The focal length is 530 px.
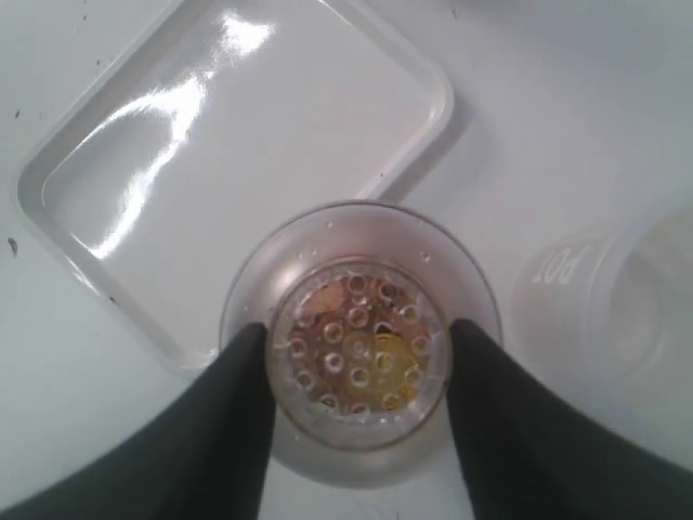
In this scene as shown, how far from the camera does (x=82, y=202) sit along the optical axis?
30.7cm

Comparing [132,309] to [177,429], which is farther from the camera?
[132,309]

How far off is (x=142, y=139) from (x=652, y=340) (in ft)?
1.004

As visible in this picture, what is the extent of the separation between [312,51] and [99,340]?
203 mm

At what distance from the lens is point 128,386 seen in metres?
0.300

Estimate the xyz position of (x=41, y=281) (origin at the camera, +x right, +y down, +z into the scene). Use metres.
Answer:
(-0.172, 0.024, 0.306)

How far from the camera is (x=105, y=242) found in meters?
0.305

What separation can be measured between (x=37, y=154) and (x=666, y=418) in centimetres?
38.0

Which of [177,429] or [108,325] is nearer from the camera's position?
[177,429]

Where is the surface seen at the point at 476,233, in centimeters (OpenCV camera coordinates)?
(7.4, -0.3, 29.8)

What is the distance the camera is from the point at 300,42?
0.306 metres

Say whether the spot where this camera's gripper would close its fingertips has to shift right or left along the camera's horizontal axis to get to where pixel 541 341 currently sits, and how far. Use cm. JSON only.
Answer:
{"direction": "right", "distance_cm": 10.6}

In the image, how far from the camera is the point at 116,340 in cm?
30.2

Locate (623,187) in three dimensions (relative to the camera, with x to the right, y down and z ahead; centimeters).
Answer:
(15.3, -2.8, 29.6)

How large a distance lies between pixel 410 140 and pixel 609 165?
110mm

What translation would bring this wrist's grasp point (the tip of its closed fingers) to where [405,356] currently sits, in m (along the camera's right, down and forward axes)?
(0.010, -0.010, -0.014)

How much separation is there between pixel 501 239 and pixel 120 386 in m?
0.228

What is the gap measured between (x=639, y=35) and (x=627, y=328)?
6.42 inches

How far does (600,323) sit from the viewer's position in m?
0.279

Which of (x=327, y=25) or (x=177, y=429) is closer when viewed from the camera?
(x=177, y=429)

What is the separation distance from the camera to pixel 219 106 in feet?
1.004

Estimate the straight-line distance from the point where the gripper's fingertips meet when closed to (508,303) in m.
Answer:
0.199

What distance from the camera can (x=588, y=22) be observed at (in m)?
0.301

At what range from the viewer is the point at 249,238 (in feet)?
0.984

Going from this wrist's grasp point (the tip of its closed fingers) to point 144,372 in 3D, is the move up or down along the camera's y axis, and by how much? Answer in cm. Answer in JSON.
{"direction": "down", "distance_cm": 4.1}
